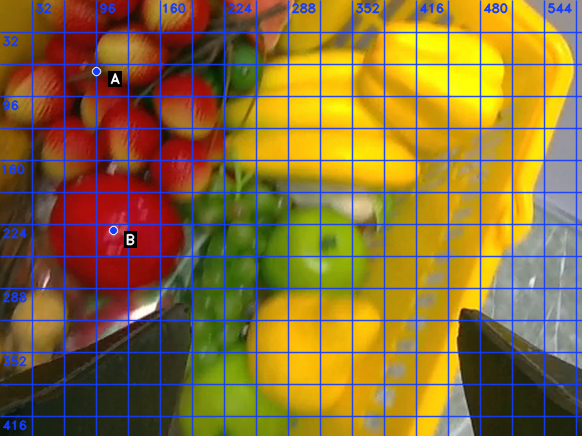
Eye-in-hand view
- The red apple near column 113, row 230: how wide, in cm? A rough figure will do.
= 8
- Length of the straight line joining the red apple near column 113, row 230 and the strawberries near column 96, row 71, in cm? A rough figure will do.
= 11
